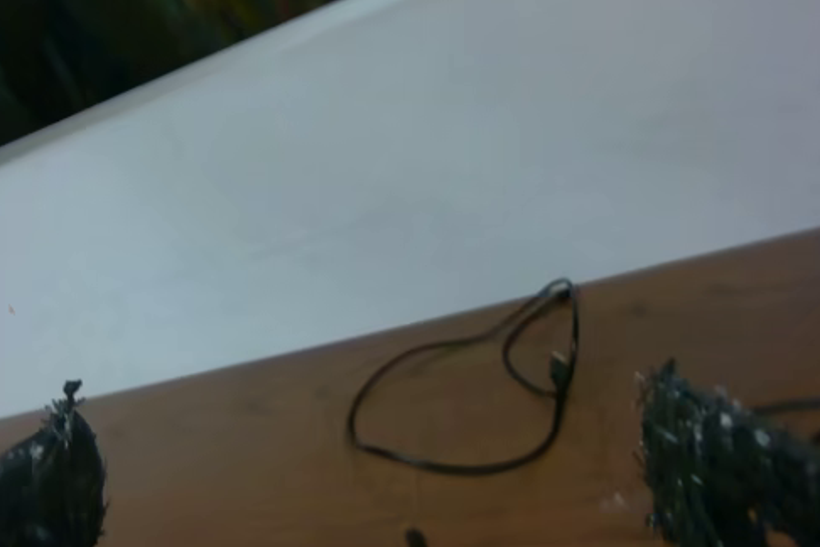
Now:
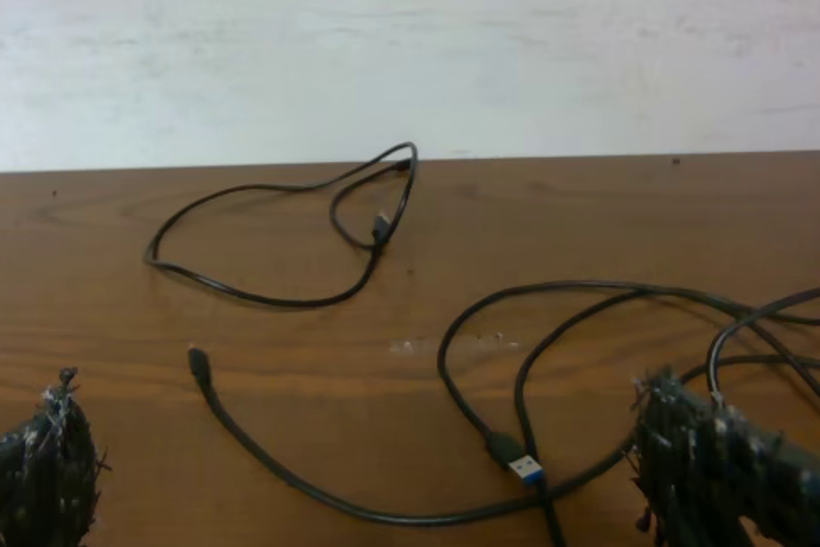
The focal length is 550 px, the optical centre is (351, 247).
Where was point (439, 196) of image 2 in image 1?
[608, 322]
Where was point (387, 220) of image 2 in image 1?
[563, 360]
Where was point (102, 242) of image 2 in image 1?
[305, 426]
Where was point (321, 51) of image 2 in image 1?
[459, 212]
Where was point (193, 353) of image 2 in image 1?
[410, 535]
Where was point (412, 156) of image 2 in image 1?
[569, 287]
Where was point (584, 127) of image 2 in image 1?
[749, 214]
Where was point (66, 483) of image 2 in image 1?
on the gripper
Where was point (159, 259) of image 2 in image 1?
[358, 441]
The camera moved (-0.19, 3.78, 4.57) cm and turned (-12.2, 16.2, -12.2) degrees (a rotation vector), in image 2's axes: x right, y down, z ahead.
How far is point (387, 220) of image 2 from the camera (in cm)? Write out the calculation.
Same point in image 1: (563, 360)
Lens distortion: small
Corrected for the turn = (563, 360) rotated by (12.2, -16.2, 12.2) degrees = (382, 261)
Parallax in y = 261 - 220 = 41 px
Pixels from centre = 261 - 247 = 14 px
Depth = (focal length * move down - pixels from centre * move ahead) / parallax = (550 * 3.78 - 14 * 4.57) / 41 = (2079 - 63.98) / 41 = 2015.02 / 41 = 49.1 cm
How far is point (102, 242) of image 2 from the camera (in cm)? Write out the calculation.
Same point in image 1: (305, 426)
Lens distortion: small
Corrected for the turn = (305, 426) rotated by (12.2, -16.2, 12.2) degrees = (120, 281)
Parallax in y = 281 - 242 = 39 px
Pixels from centre = 281 - 247 = 34 px
Depth = (focal length * move down - pixels from centre * move ahead) / parallax = (550 * 3.78 - 34 * 4.57) / 39 = (2079 - 155.38) / 39 = 1923.62 / 39 = 49.3 cm
